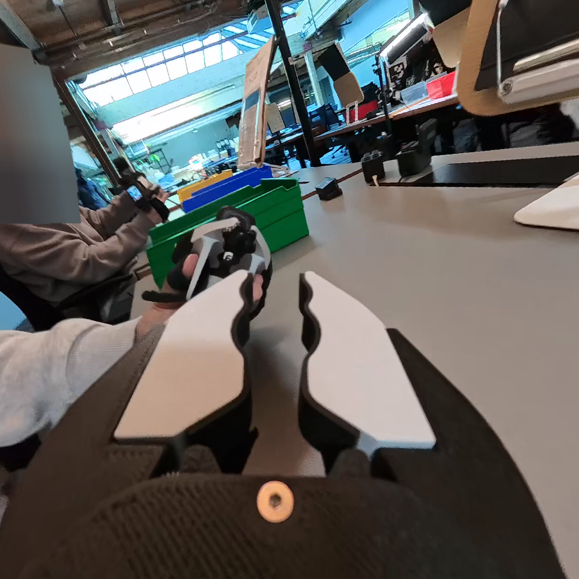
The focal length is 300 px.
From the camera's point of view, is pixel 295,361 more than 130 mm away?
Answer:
Yep
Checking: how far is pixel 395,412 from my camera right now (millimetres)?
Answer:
71 mm
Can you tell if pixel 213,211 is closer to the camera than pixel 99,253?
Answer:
Yep
